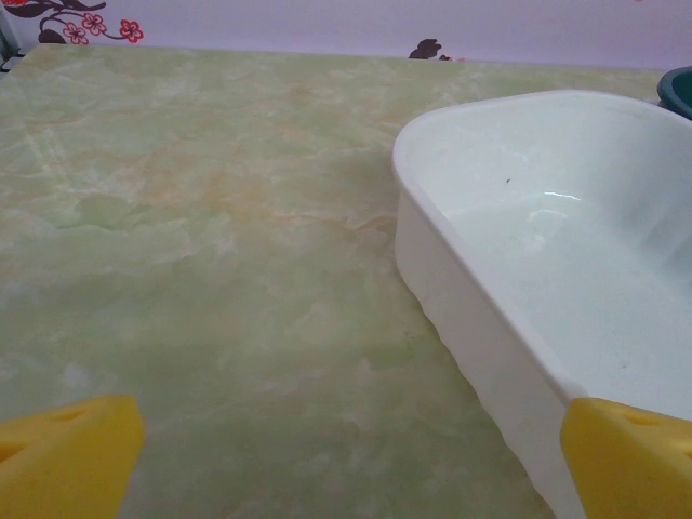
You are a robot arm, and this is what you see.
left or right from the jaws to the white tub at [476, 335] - right
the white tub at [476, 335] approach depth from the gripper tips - 0.048 meters
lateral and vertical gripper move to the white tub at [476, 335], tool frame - 0.043 meters right, 0.022 meters down
